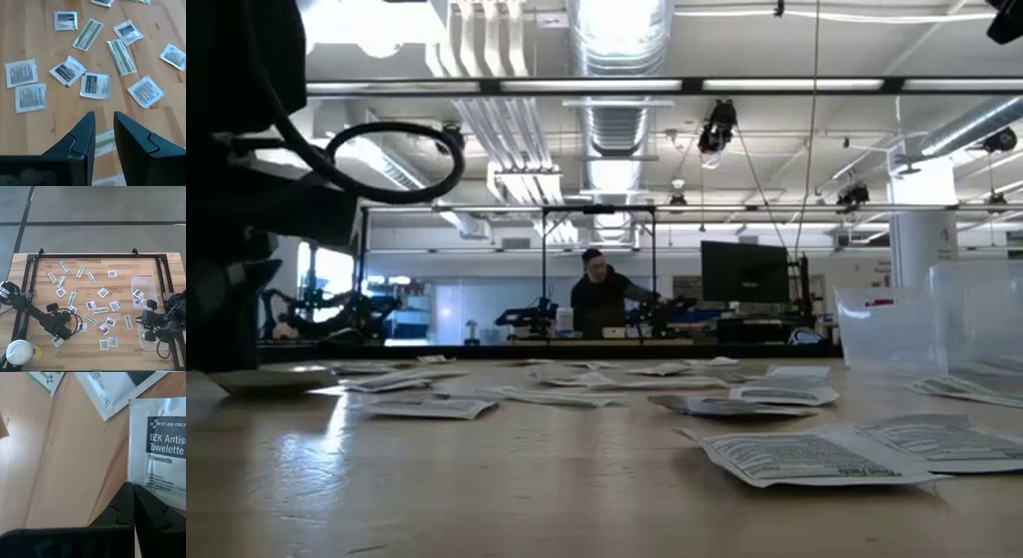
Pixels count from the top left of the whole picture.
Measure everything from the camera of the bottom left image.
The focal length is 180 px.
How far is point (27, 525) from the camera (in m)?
0.147
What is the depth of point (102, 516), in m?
0.067
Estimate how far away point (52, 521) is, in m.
0.135
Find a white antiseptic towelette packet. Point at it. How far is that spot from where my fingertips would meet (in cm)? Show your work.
Where the fingertips would meet: at (135, 491), depth ≈ 11.0 cm
White antiseptic towelette packet: at (181, 453), depth ≈ 9.2 cm
Ahead = object depth - fingertip depth = 9.2 - 11.0 = -1.8 cm
Right of the fingertips ≈ 2.2 cm
Down from the fingertips ≈ -2.2 cm
Total distance = √(ahead² + right² + down²) = √((-1.8)² + 2.2² + (-2.2)²) = 3.6 cm
